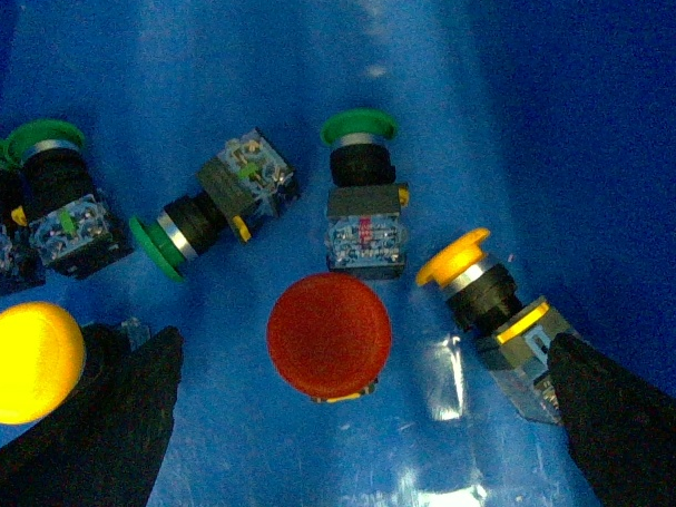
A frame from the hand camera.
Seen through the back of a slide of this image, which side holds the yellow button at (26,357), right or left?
right
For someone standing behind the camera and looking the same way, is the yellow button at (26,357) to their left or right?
left
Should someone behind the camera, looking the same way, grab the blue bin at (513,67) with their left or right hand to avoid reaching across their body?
right
